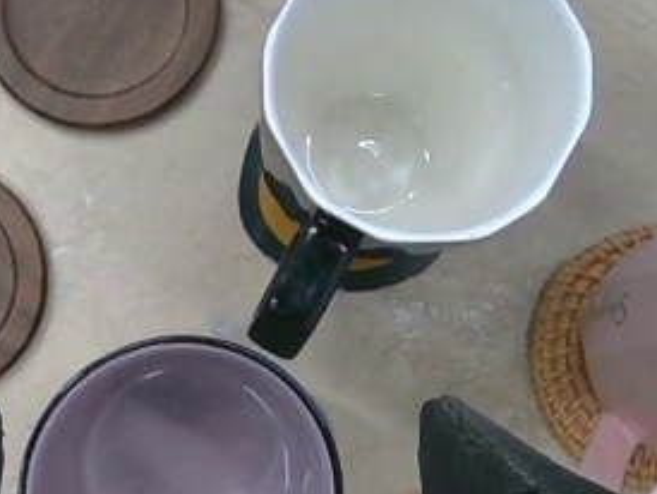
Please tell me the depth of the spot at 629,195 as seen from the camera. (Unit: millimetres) Approximately 369 mm
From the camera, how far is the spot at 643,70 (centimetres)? Approximately 37.5 cm
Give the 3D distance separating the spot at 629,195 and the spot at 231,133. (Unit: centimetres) Approximately 15.1 cm
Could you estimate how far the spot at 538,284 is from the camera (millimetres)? Approximately 362 mm
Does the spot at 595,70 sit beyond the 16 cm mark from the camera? Yep
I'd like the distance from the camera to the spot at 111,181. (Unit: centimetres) Approximately 34.5 cm
